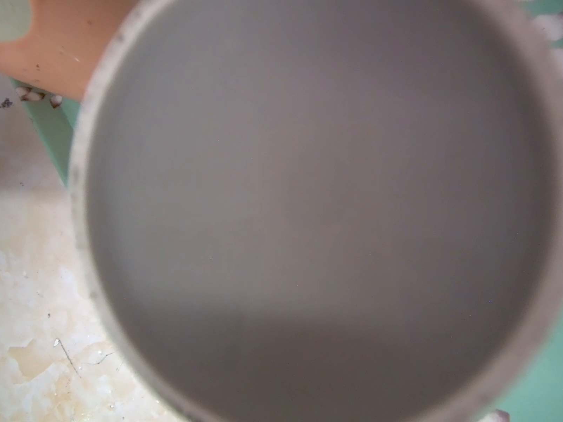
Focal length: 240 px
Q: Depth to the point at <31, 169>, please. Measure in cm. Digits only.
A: 17.3
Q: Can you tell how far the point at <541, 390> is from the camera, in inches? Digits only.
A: 5.7
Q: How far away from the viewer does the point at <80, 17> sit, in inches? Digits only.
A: 4.2
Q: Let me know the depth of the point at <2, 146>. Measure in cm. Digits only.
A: 17.4
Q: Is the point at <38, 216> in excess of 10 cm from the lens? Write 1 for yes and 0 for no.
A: 1
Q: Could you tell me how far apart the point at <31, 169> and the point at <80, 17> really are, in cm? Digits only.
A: 13.1
